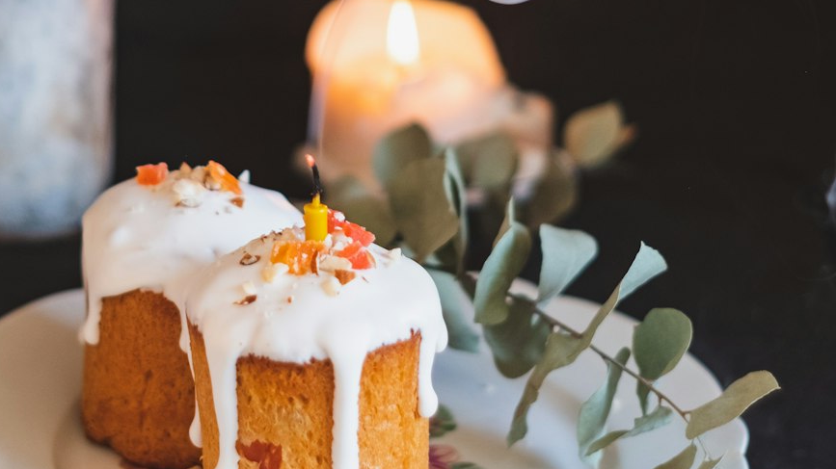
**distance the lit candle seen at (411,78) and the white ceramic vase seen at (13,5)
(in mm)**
163 mm

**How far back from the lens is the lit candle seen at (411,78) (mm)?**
1015 mm

